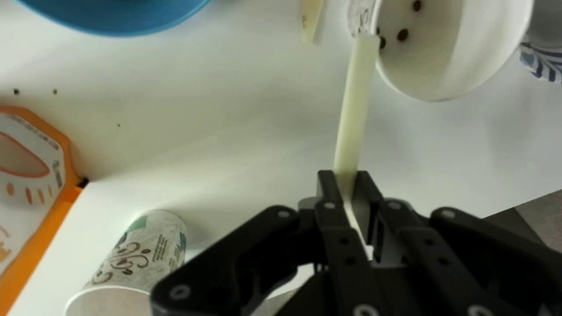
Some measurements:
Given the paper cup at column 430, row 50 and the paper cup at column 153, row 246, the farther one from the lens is the paper cup at column 153, row 246.
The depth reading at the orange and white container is 25.2 centimetres.
